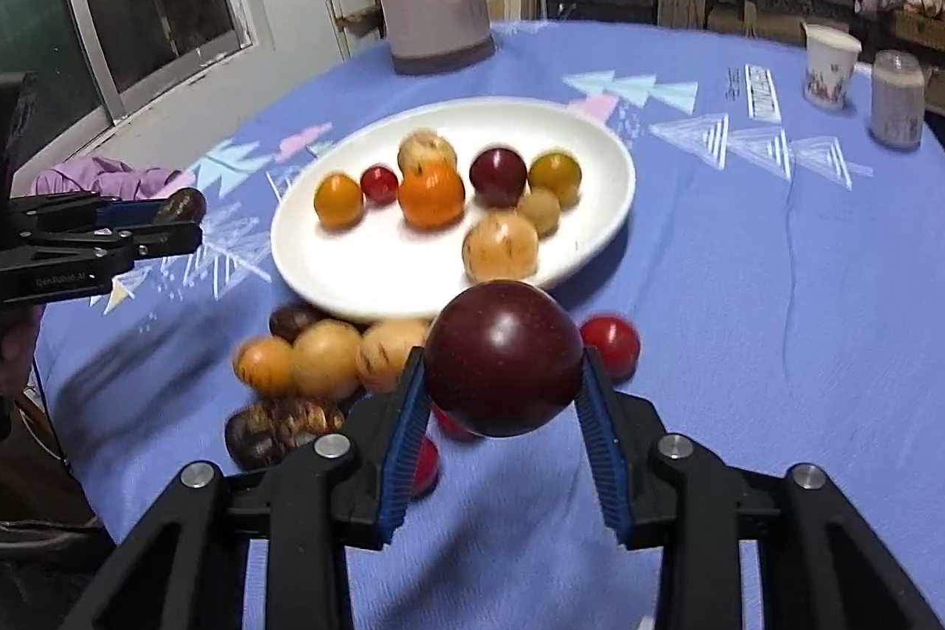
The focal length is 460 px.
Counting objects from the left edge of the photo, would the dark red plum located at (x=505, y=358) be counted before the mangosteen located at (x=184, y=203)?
no

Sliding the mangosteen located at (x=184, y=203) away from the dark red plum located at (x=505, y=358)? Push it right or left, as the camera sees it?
left

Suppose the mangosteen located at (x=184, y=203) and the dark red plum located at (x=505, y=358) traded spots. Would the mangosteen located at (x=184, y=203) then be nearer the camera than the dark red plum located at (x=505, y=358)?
yes

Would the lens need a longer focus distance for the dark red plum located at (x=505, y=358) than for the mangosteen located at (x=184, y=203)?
no

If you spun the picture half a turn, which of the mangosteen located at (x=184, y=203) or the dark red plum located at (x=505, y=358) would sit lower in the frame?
the mangosteen

